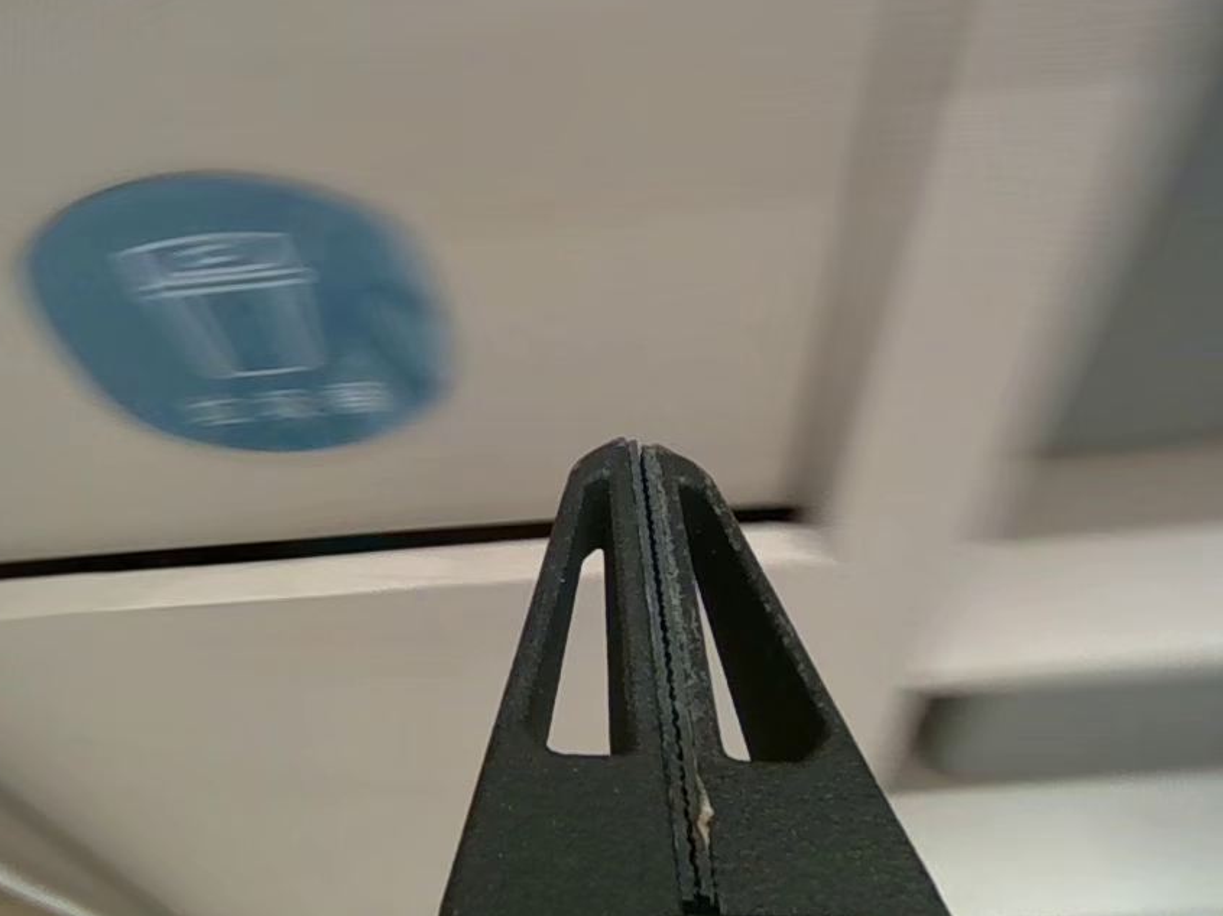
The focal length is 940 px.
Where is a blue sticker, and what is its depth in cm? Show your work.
Pixel: (230, 288)
Opposite edges: (38, 301), (441, 322)
Size in the image = sqrt((441 - 38)**2 + (322 - 301)**2) = 404 px
Real size ~ 9.7 cm
Distance from the camera = focal length * real size / size in the image = 940 * 9.7 / 404 = 22.6 cm
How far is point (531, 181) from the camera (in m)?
0.209
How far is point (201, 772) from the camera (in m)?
0.420
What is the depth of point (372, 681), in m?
0.363
